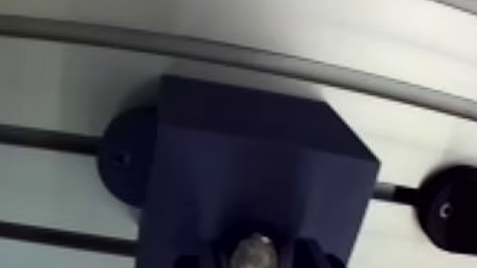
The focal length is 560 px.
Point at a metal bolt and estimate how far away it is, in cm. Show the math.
Location: (255, 252)
Endpoints: (231, 257), (277, 257)
Size in the image = 277 - 231 = 46 px
Actual size ≈ 1.5 cm
Distance from the camera = focal length * actual size / size in the image = 560 * 1.5 / 46 = 18.3 cm
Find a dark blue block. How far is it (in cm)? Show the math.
Location: (265, 166)
Endpoints: (145, 193), (359, 227)
Size in the image = sqrt((359 - 145)^2 + (227 - 193)^2) = 217 px
Actual size ≈ 7.4 cm
Distance from the camera = focal length * actual size / size in the image = 560 * 7.4 / 217 = 19.1 cm
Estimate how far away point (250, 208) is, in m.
0.180
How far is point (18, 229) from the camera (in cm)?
27.0
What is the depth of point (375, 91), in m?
0.237
